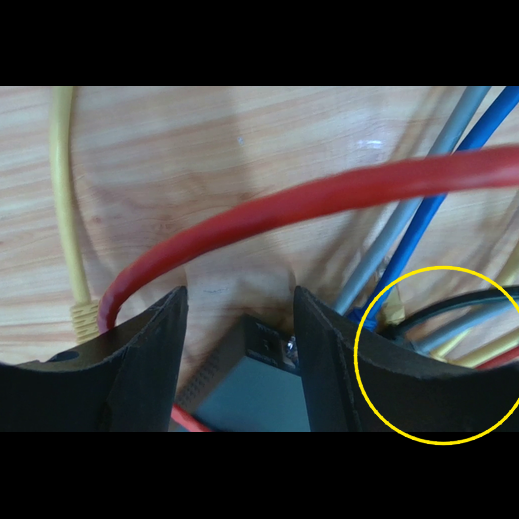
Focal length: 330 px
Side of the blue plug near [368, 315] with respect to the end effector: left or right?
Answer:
Right.
